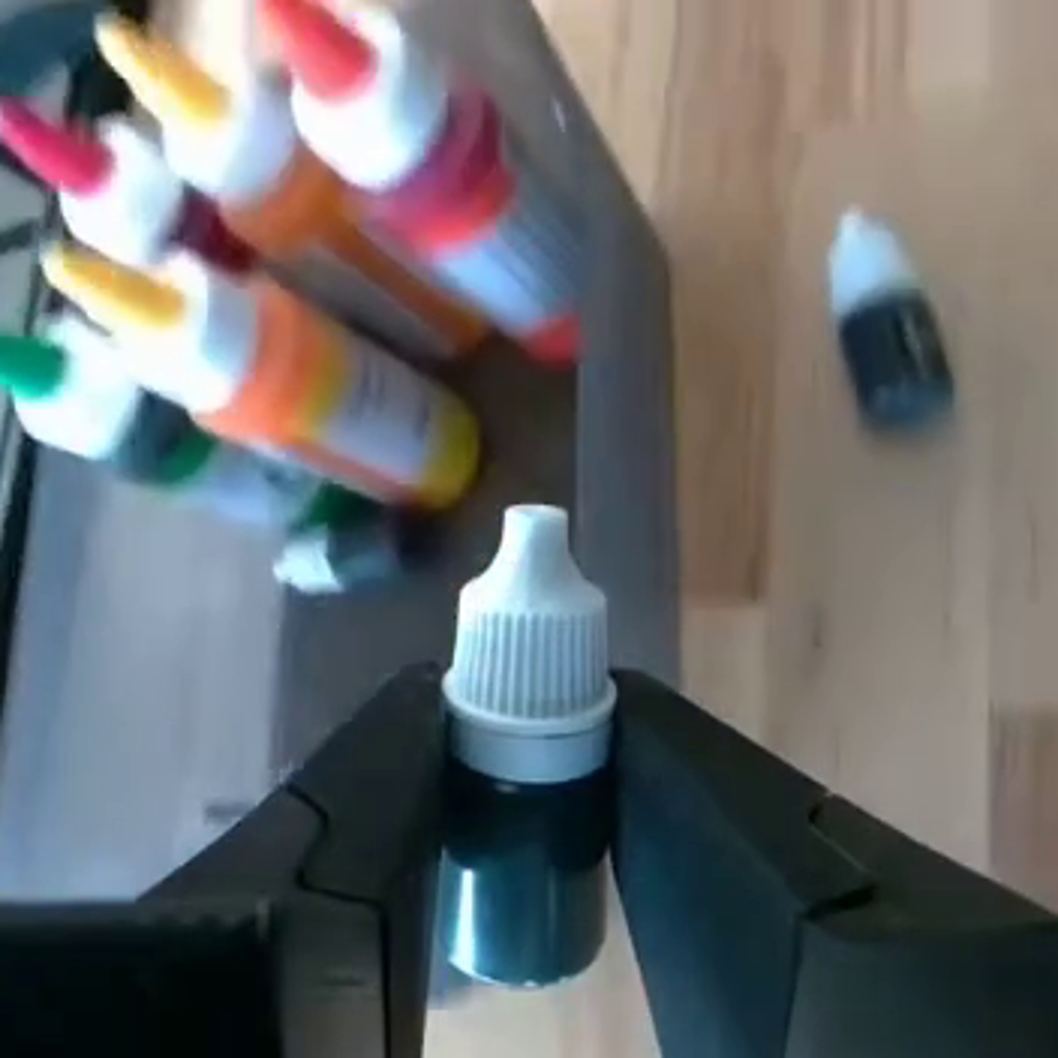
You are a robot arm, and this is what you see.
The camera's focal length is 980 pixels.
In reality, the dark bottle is 15 mm wide.
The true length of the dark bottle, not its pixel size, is 47 mm.
